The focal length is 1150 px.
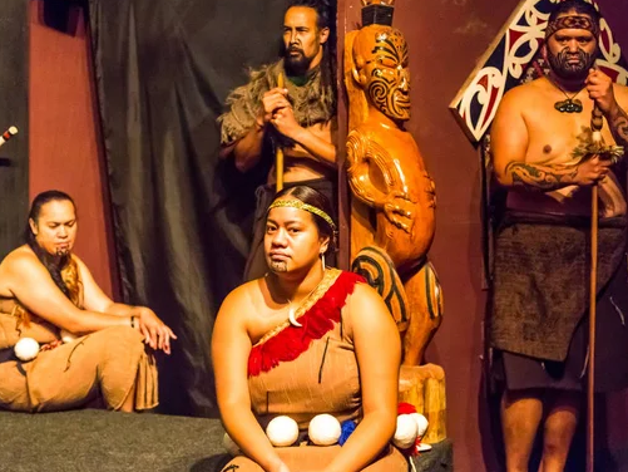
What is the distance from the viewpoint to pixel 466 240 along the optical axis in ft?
14.1

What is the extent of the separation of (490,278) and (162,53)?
189cm

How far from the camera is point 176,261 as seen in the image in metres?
5.21

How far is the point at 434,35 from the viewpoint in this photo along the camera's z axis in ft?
13.8

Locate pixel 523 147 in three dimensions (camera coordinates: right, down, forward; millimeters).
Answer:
(744, -314, 4071)

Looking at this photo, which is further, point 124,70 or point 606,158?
point 124,70

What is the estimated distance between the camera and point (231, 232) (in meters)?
5.10

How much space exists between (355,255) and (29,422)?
154 cm

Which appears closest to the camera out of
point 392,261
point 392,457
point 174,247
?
point 392,457

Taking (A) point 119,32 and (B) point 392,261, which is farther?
(A) point 119,32

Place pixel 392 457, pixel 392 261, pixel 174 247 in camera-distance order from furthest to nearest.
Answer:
pixel 174 247
pixel 392 261
pixel 392 457

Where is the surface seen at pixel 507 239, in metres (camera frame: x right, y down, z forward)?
(0.70, 0.01, 4.17)

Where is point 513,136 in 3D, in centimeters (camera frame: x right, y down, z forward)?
(71, -35, 406)

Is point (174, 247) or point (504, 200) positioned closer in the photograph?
point (504, 200)

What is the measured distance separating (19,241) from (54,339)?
694 millimetres

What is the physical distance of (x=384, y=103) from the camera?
391 cm

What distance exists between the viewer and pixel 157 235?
527 centimetres

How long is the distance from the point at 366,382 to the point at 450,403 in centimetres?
126

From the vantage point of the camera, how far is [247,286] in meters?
3.22

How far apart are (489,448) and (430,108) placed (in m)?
1.30

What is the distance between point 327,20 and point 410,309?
4.28ft

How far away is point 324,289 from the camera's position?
10.4 feet

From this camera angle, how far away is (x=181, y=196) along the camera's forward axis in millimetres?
5196
